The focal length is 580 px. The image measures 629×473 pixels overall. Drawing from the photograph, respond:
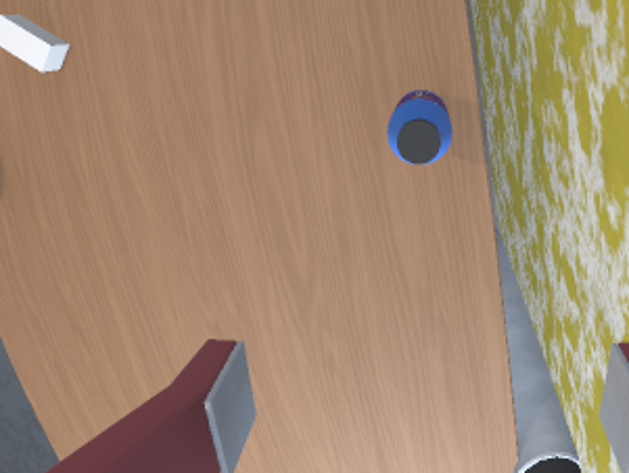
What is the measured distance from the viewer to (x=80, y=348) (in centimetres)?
68.4

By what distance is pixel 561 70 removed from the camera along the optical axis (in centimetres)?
44.2

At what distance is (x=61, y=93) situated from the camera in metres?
0.58

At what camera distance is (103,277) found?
642 mm

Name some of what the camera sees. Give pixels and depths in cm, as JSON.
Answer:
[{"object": "bottle", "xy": [418, 132], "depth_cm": 38.5}, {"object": "block", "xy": [30, 42], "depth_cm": 53.3}]

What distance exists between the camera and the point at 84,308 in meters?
0.66

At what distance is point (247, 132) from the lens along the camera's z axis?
1.826ft

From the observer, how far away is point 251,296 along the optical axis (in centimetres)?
61.3
